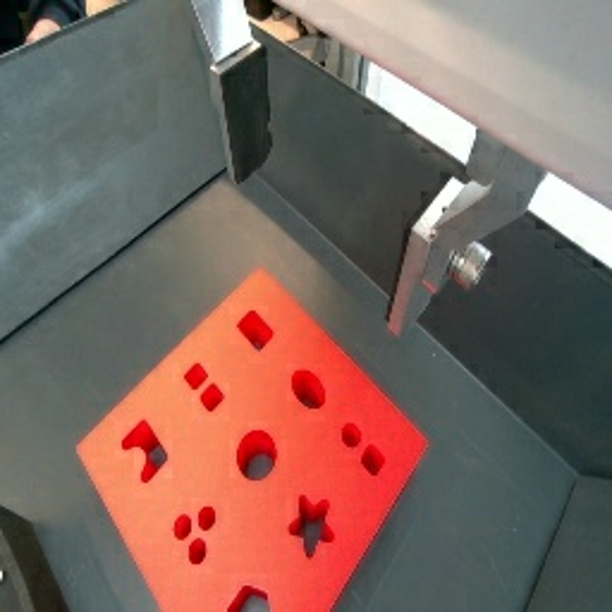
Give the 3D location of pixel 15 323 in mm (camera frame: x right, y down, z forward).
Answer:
(-334, 16, 436)

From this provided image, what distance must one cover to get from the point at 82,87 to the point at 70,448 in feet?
1.094

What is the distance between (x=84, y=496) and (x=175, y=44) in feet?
1.490

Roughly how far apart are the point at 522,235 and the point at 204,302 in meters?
0.346

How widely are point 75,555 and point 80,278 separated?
24.9cm

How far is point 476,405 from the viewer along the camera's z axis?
41.1 cm

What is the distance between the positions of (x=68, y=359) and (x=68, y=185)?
0.166m

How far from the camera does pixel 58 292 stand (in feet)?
1.503

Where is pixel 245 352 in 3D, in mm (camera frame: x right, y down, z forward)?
(-55, 36, 378)

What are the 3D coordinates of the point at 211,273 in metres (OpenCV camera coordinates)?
(-0.114, -0.031, 0.484)

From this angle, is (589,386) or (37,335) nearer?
(589,386)

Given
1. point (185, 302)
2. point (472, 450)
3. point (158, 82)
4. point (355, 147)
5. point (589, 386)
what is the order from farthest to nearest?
point (158, 82) > point (185, 302) > point (355, 147) > point (472, 450) > point (589, 386)

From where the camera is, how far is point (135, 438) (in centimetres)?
34.7

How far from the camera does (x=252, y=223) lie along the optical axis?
524 millimetres

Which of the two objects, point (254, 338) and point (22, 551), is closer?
point (22, 551)

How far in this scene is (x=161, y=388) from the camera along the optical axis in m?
0.359

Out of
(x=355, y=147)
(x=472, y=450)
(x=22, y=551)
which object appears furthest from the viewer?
(x=355, y=147)

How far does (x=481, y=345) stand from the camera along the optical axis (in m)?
0.404

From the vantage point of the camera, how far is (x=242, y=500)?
1.031 ft

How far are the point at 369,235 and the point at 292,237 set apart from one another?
0.111 m

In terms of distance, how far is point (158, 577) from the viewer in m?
0.287

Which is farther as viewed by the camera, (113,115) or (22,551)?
(113,115)

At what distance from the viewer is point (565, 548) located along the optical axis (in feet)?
1.093
